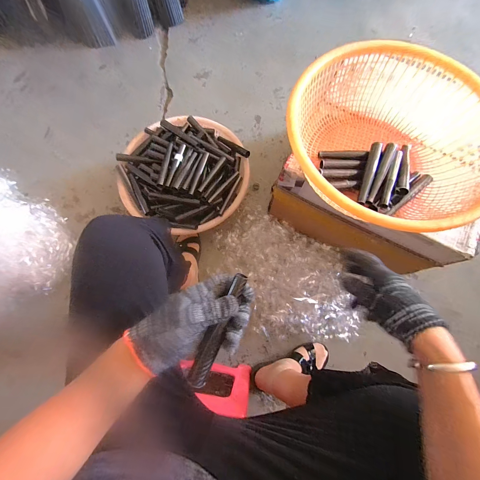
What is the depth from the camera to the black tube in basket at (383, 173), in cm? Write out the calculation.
Edge pixels: (393, 143), (370, 203)
Physical span across the view ≈ 13.7 cm
Span in the image = √((393 − 370)² + (203 − 143)²) = 64 px
Focal length ≈ 230 px
Depth = focal length × physical span / span in the image = 230 × 13.7 / 64 = 49.2 cm
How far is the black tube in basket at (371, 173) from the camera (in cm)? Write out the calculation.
Edge pixels: (377, 142), (361, 204)
Physical span across the view ≈ 13.7 cm
Span in the image = √((377 − 361)² + (204 − 142)²) = 64 px
Depth = focal length × physical span / span in the image = 230 × 13.7 / 64 = 49.2 cm
